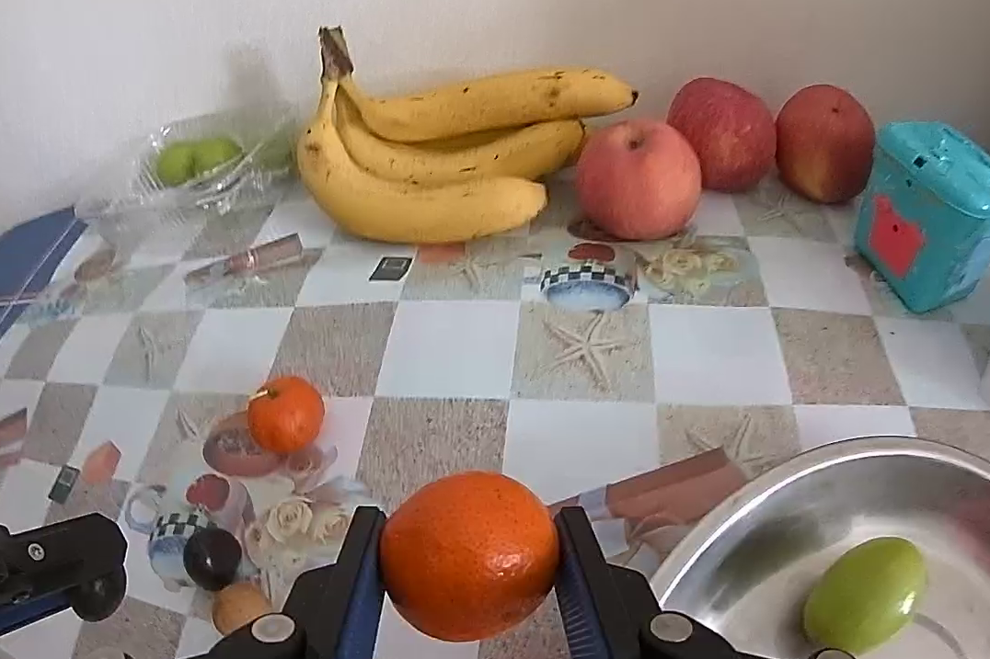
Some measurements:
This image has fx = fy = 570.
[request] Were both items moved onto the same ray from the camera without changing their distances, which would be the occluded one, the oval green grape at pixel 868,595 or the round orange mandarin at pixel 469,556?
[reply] the oval green grape
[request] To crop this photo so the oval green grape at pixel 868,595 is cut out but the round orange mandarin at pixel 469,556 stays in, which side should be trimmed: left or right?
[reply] right
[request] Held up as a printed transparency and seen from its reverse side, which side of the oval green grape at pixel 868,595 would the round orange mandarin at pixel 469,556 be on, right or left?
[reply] right
